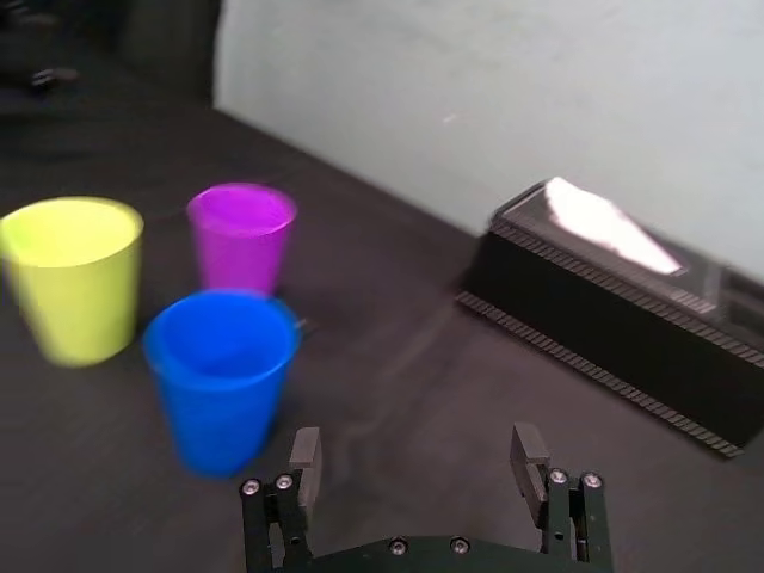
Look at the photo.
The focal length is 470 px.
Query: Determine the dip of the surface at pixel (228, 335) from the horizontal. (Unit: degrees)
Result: 86°
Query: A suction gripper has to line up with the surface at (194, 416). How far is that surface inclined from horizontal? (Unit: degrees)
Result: 82°
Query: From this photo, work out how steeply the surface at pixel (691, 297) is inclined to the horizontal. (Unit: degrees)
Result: 1°
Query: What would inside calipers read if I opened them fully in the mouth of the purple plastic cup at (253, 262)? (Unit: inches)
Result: 2.4 inches
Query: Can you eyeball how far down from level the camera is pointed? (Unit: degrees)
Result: 34°
